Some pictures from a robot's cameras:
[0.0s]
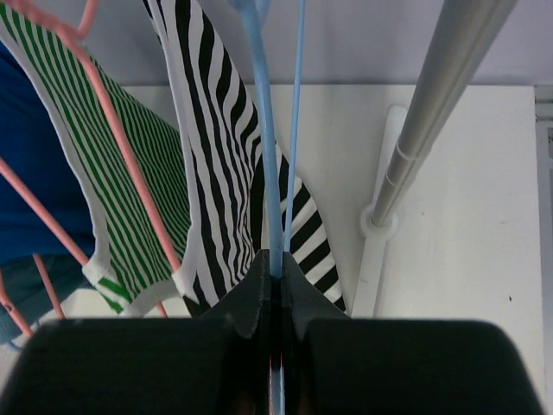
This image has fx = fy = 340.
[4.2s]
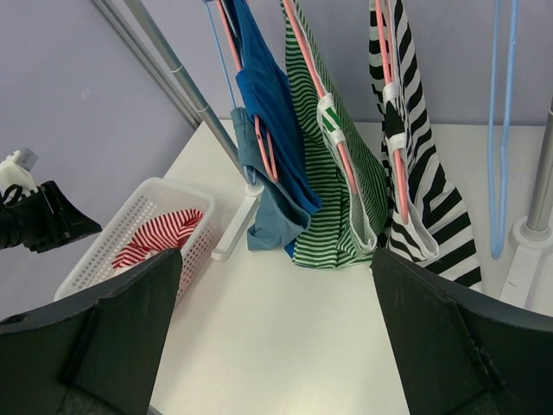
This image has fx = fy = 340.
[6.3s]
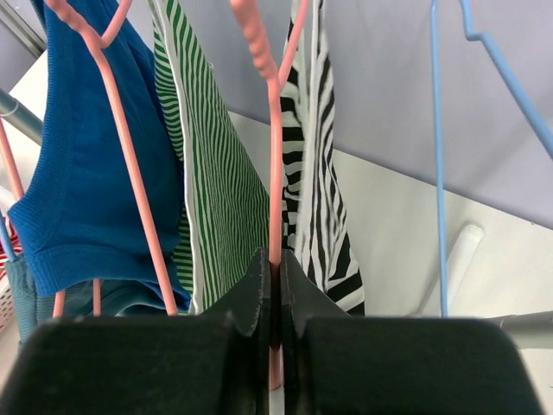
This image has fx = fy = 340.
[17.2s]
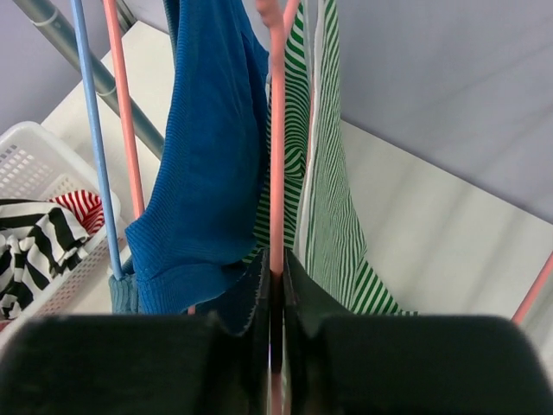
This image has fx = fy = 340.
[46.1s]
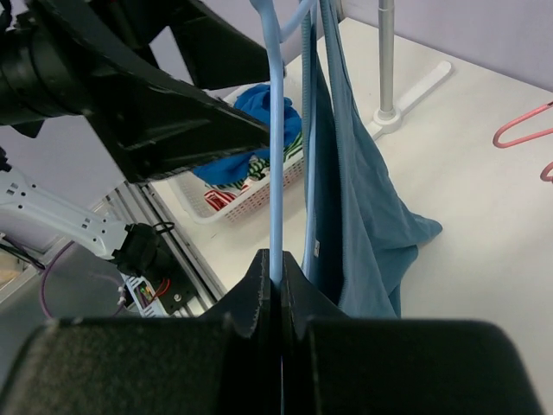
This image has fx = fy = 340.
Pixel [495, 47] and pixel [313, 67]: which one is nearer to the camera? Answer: Pixel [313, 67].
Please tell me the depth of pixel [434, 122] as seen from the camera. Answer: 68.0 centimeters from the camera.
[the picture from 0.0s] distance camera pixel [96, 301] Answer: It's about 56.5 centimeters away.
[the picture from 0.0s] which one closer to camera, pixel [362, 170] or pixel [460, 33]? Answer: Going with pixel [460, 33].
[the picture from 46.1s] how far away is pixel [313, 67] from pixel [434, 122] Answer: It's about 56.3 centimeters.
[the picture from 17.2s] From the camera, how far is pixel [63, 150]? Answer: Roughly 49.6 centimeters.
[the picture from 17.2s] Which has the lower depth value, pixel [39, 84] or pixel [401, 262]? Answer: It's pixel [401, 262].
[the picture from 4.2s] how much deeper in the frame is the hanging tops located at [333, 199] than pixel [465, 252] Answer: About 10.9 centimeters.
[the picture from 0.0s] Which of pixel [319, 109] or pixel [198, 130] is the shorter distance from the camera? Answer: That would be pixel [198, 130].
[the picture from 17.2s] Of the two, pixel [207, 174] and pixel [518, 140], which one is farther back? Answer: That's pixel [518, 140].
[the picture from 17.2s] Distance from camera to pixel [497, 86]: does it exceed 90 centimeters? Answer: Nope.
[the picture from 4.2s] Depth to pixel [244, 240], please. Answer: It's about 72.1 centimeters away.
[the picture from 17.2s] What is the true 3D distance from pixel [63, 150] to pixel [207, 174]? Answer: Approximately 41.0 centimeters.
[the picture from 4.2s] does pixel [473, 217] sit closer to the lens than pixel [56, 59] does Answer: Yep.
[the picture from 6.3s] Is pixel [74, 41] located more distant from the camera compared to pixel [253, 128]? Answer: Nope.
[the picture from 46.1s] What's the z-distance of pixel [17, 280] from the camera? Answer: Roughly 79.5 centimeters from the viewpoint.
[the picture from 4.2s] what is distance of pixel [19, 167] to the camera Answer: The depth is 46.5 centimeters.
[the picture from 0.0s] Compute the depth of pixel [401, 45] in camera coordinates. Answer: 46.7 centimeters from the camera.
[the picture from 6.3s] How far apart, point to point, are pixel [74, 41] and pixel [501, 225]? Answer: Roughly 58.2 centimeters in a straight line.
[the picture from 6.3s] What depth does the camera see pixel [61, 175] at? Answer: 19.4 centimeters from the camera.
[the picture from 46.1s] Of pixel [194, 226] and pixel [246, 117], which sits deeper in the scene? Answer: The more distant is pixel [194, 226].
